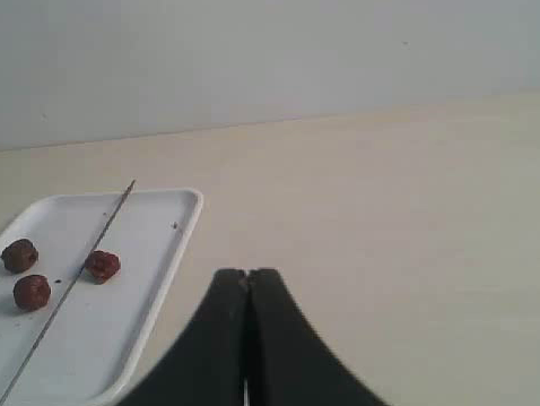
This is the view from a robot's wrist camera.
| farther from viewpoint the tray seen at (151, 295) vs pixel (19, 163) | Pixel (19, 163). |
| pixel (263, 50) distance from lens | 25 in. |
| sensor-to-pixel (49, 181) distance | 26 in. |
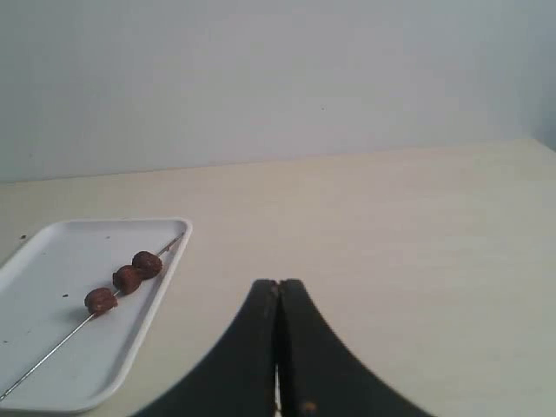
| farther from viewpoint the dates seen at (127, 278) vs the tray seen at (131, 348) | The dates. |
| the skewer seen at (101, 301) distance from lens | 15 in. |
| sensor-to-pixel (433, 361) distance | 13 in. |
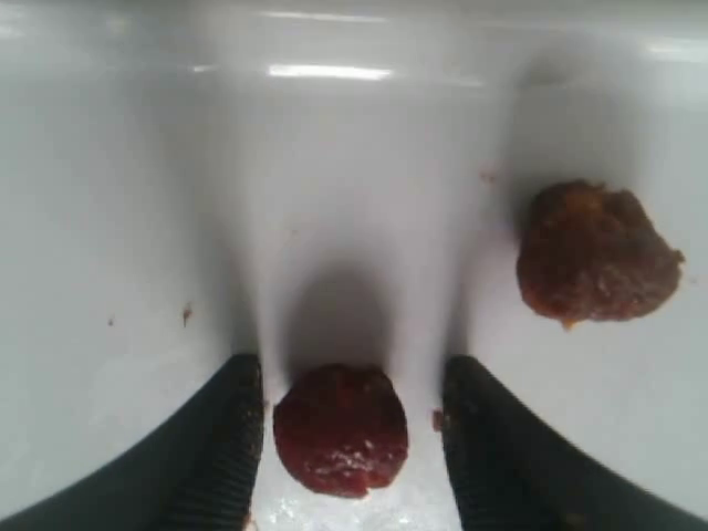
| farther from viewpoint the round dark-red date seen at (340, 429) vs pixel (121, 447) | Pixel (121, 447). |
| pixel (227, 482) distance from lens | 4 in. |
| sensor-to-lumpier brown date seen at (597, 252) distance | 4 in. |
